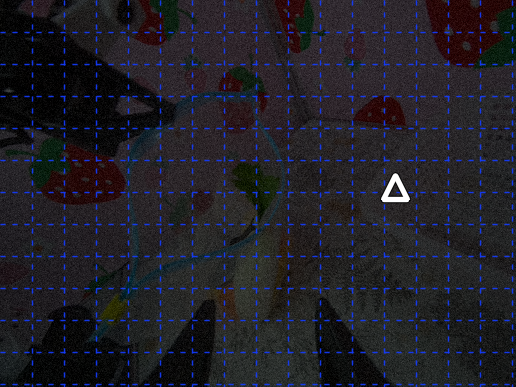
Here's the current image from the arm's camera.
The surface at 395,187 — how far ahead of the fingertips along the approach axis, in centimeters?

20.3 cm

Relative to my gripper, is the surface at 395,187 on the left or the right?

Right

